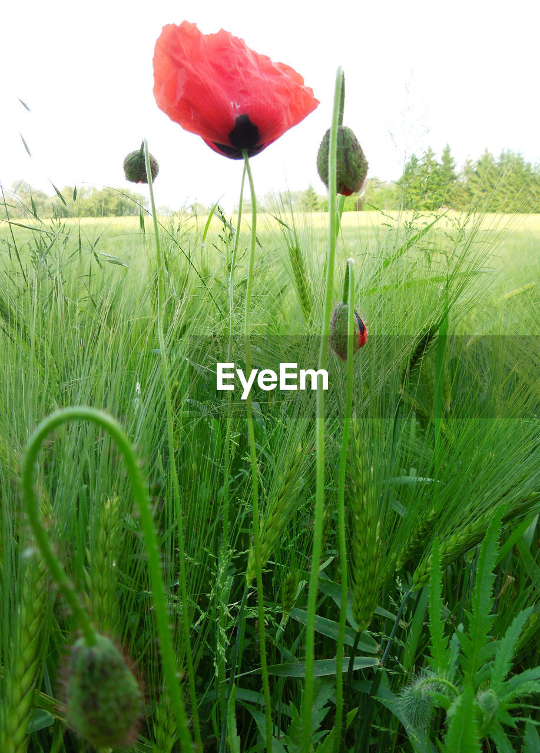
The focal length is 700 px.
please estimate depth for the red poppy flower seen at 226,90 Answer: approx. 28.2cm
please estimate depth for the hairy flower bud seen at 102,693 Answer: approx. 15.1cm
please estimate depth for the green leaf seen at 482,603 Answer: approx. 24.2cm
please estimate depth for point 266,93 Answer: approx. 28.1cm
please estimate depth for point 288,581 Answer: approx. 30.5cm
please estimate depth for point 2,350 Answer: approx. 31.5cm
